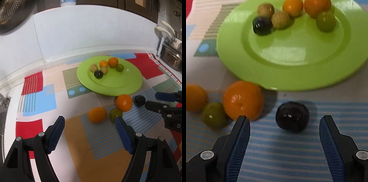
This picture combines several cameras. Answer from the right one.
The breadth of the dark plum seen at (292, 115) is about 3.1 centimetres.
Depth comparison of the green plate seen at (359, 56) and the dark plum seen at (292, 115): the farther is the green plate.
